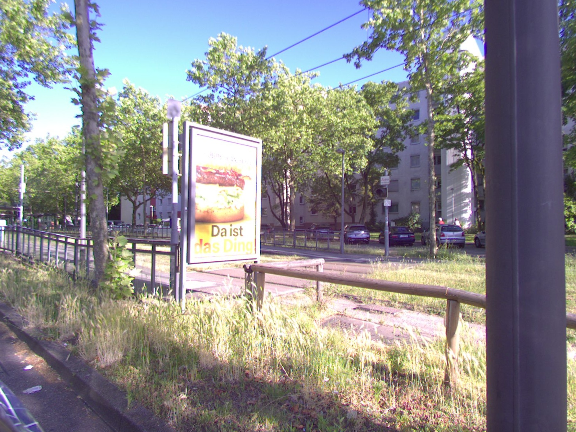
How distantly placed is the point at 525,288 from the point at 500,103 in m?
7.01

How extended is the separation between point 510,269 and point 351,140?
60.2 ft

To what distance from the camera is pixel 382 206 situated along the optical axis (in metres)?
46.4

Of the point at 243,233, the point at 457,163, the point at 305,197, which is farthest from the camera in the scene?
the point at 305,197

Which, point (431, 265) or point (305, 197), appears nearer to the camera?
point (431, 265)

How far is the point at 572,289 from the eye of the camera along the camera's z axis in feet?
23.8

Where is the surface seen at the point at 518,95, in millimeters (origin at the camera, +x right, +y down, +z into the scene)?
(1086, -549, 1692)

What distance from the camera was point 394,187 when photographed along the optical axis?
1793 inches

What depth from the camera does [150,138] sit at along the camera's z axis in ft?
91.7

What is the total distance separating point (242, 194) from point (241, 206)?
201mm

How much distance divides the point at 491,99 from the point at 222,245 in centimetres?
422

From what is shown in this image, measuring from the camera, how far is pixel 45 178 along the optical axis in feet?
153

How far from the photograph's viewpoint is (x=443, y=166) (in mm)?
38179

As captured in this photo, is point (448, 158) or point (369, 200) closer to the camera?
point (448, 158)

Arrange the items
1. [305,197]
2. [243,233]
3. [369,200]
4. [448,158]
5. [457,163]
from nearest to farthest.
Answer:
[243,233], [457,163], [448,158], [369,200], [305,197]

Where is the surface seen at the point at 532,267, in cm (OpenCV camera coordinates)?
(759, 155, 1120)

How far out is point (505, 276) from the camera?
9.18 metres

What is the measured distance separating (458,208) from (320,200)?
50.9 ft

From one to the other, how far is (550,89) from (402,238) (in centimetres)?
2255

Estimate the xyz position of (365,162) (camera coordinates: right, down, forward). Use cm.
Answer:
(732, -487, 3394)

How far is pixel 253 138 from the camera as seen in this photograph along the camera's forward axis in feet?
19.3

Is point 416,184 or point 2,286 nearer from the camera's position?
point 2,286

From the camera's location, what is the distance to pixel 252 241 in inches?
228
